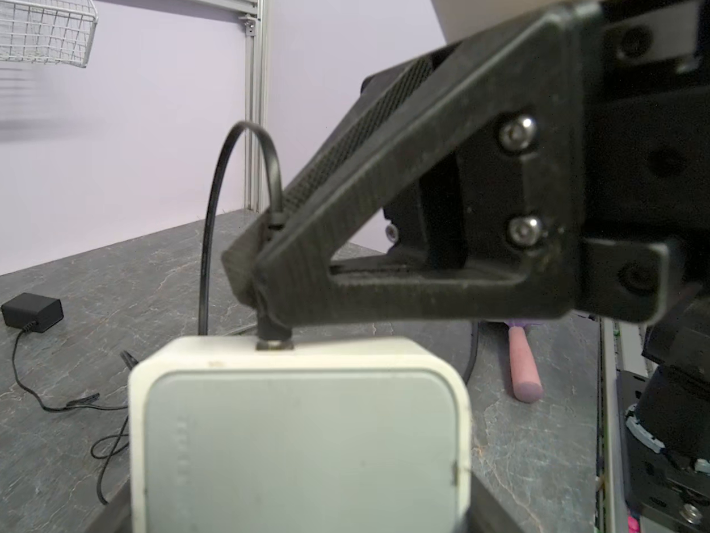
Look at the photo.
| distance camera to pixel 435,473 | 7.8 cm |
| depth reading for the black plug @ 272,332 | 8.1 cm |
| the white switch @ 302,473 z distance from camera | 7.3 cm |
| measured distance the white switch @ 302,473 to pixel 234,391 | 2.0 cm |
| viewer distance to pixel 235,107 | 82.9 cm |
| shallower of pixel 326,197 and pixel 63,57 | pixel 326,197 |
